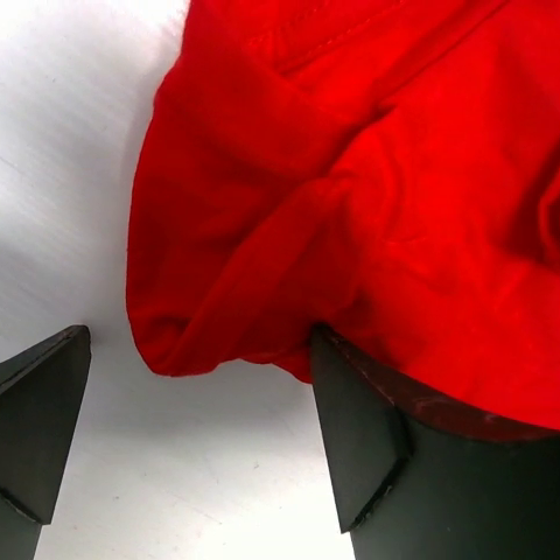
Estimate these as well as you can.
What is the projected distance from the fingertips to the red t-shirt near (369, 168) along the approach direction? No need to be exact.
2 cm
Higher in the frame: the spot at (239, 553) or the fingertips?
the fingertips
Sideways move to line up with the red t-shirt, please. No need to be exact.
right 5 cm
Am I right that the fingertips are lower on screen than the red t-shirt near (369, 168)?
yes
